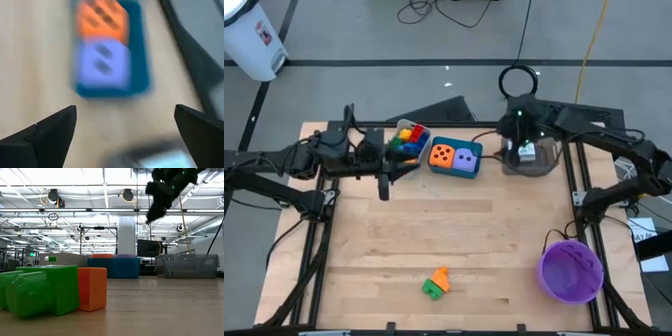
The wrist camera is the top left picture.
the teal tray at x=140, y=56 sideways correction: 40mm right
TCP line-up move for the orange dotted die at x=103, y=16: 23mm left / 75mm up
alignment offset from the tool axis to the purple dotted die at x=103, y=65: 22mm left / 2mm up
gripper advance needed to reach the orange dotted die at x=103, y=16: 182mm
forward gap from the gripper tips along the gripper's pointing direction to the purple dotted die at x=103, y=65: 128mm
